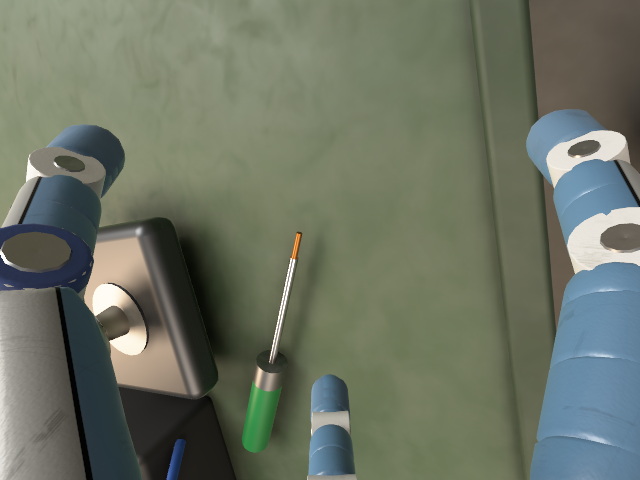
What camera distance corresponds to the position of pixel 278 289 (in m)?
0.294

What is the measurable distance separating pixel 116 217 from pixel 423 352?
315 millimetres

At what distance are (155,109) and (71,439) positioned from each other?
304 mm

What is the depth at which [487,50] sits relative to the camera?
0.573 ft

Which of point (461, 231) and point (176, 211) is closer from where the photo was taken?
point (461, 231)

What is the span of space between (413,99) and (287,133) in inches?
3.48

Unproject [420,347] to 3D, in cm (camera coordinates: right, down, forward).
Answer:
(7.1, 7.6, 25.2)

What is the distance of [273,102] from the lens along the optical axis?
249 millimetres

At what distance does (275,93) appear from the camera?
0.247m

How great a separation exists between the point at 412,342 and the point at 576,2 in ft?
2.895

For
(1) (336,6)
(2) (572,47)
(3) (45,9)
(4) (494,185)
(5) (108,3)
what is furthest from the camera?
(2) (572,47)

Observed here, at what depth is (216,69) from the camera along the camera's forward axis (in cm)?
26.2

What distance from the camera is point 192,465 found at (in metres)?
0.340

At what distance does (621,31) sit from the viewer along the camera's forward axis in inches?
28.61

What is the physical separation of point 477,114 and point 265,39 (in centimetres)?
14.5

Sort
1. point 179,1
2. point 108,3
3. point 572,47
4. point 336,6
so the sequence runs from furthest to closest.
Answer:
point 572,47
point 108,3
point 179,1
point 336,6

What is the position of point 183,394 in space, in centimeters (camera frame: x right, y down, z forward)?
(-11.6, 13.1, 30.4)

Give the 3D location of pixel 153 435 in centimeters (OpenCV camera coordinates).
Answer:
(-15.0, 17.6, 32.4)

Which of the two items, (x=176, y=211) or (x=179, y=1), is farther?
(x=176, y=211)

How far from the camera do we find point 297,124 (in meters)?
0.246

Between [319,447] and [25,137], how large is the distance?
0.452 m

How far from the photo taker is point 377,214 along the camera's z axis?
0.239 metres
